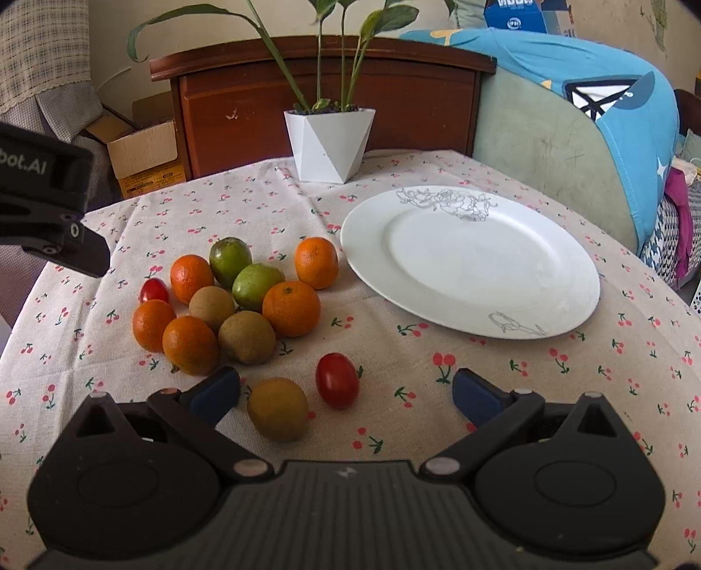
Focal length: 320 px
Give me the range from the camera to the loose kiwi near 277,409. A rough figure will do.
about 12 centimeters
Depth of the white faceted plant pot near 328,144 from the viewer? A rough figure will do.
about 32 centimeters
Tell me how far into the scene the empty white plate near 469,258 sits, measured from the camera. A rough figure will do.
about 22 centimeters
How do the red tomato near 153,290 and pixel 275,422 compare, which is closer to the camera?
pixel 275,422
